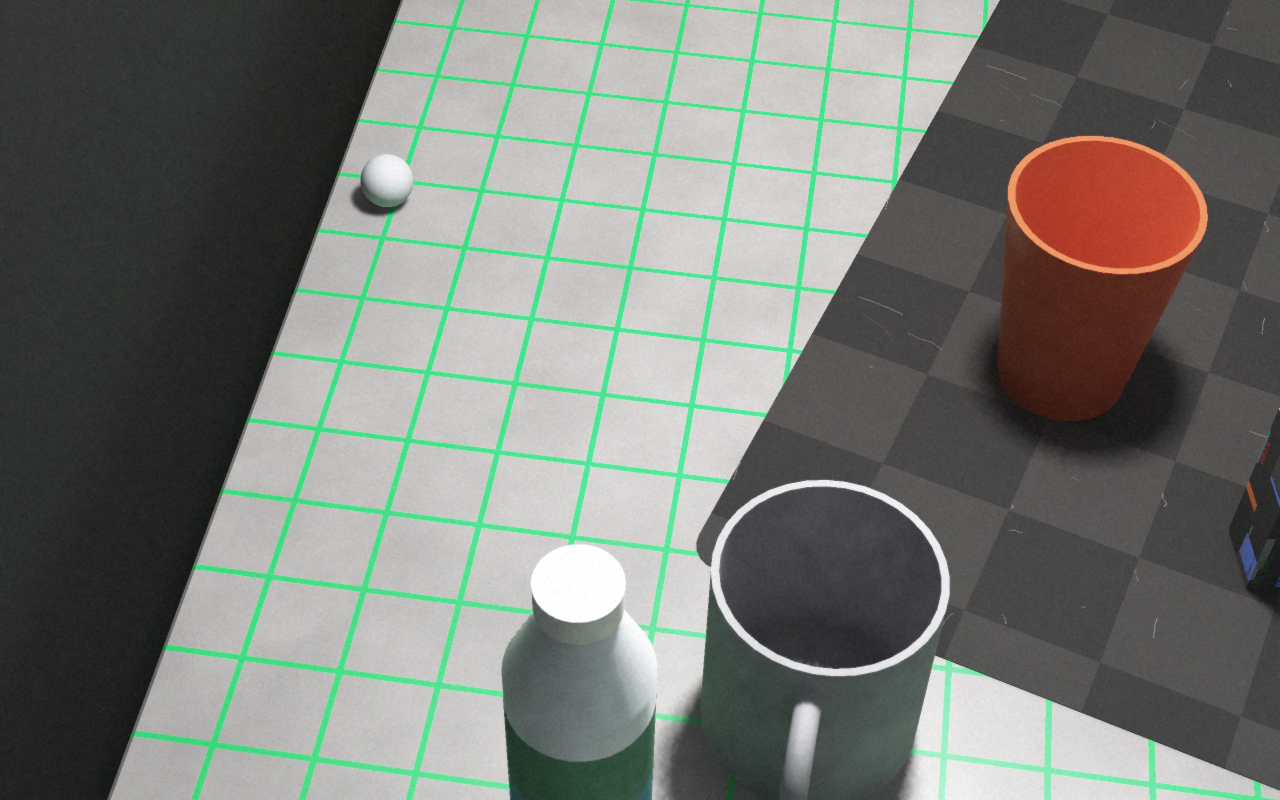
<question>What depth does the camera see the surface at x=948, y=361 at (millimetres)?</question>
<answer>905mm.</answer>
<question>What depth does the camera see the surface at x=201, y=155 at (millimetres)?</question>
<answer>939mm.</answer>
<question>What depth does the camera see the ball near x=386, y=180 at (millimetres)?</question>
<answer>946mm.</answer>
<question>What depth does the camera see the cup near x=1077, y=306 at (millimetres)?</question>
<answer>814mm.</answer>
